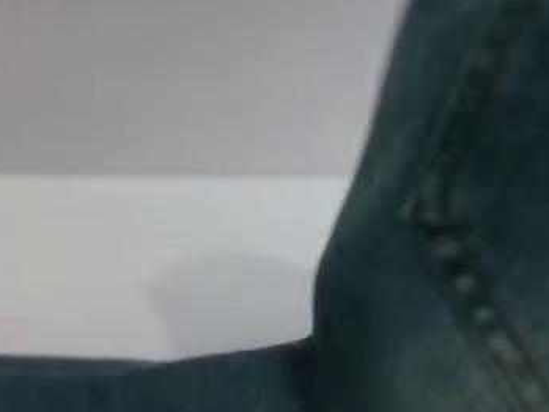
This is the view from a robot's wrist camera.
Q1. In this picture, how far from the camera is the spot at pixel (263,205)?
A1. 0.418 m

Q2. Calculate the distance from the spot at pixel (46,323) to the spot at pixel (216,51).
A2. 0.146 m

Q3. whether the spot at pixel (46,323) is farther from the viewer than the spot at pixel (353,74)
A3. no

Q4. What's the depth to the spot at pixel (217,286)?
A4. 0.338 m

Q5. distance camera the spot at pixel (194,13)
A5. 0.370 m

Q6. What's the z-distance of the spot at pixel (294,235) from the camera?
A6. 0.401 m

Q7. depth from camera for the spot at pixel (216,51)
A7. 0.387 m

